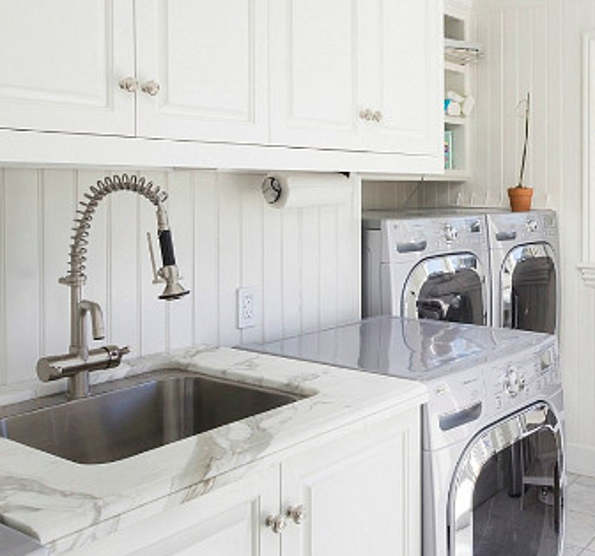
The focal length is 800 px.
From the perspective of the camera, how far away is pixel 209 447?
133 centimetres

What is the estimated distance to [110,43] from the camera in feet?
4.63

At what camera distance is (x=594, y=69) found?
333cm

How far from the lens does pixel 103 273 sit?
6.14 feet

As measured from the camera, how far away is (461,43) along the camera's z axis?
132 inches

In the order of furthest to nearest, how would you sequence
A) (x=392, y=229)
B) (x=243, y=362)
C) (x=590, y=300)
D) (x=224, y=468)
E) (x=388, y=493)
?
(x=590, y=300)
(x=392, y=229)
(x=243, y=362)
(x=388, y=493)
(x=224, y=468)

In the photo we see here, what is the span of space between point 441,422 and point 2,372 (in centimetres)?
90

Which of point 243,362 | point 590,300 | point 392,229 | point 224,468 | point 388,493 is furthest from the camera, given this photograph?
point 590,300

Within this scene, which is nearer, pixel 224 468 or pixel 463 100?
pixel 224 468

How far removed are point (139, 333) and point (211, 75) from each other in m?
0.67

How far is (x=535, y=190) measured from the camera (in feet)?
11.6

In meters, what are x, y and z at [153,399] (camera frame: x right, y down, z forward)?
(-0.31, 0.27, 1.84)

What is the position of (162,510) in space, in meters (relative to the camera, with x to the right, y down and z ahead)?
(-0.19, 0.33, 1.19)

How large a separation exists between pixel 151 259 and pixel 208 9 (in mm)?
568

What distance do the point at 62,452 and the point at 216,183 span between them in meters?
0.77

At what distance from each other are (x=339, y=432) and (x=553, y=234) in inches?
87.3

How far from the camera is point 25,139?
1315 millimetres

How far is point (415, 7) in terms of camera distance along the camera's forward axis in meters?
2.09

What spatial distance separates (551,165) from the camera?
11.5ft

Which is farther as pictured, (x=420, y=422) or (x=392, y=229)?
(x=392, y=229)

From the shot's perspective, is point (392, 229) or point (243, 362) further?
point (392, 229)

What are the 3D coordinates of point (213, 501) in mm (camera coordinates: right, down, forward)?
(-124, 340, 1269)

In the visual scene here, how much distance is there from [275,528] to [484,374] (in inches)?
26.1
